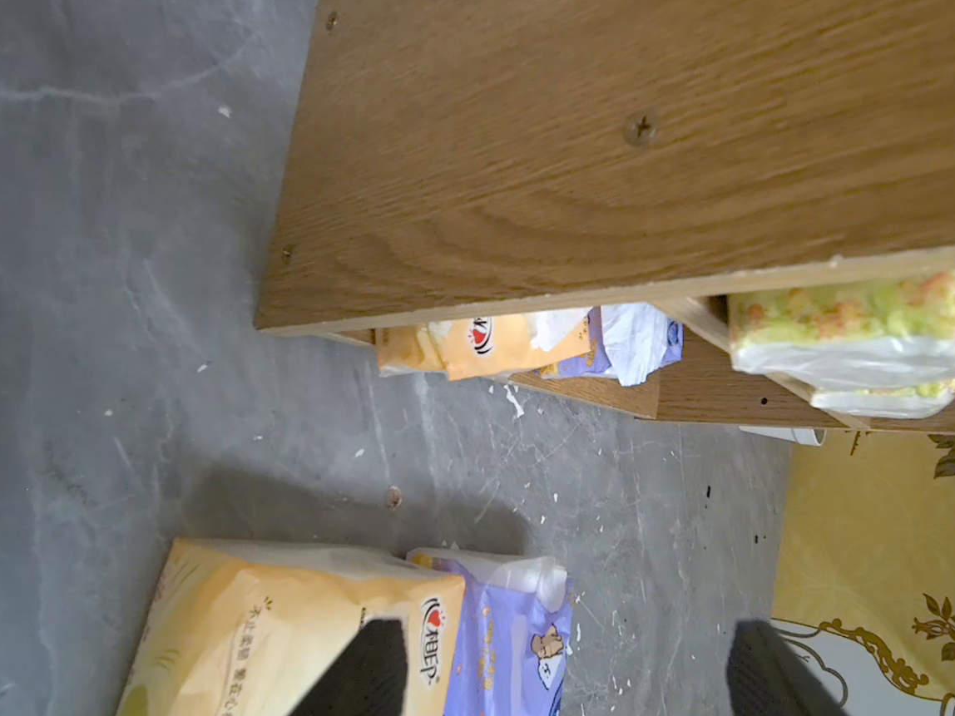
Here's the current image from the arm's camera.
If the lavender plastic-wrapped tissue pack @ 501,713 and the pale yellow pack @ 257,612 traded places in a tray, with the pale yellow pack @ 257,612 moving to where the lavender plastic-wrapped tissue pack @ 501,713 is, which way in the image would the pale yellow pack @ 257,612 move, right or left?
right
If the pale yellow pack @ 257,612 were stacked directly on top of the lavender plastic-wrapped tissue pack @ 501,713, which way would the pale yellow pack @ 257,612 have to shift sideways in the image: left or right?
right
